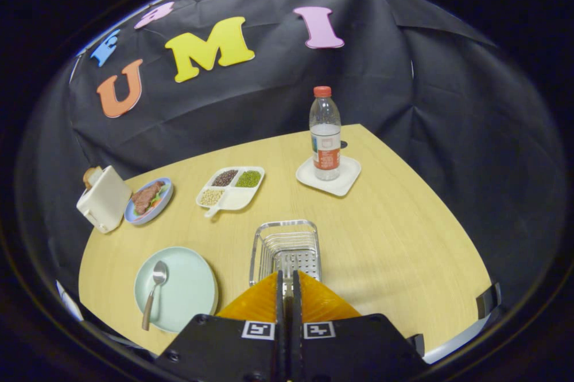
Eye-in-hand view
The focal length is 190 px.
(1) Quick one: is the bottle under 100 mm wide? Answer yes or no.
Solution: yes
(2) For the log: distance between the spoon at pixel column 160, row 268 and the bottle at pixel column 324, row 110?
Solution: 466 mm
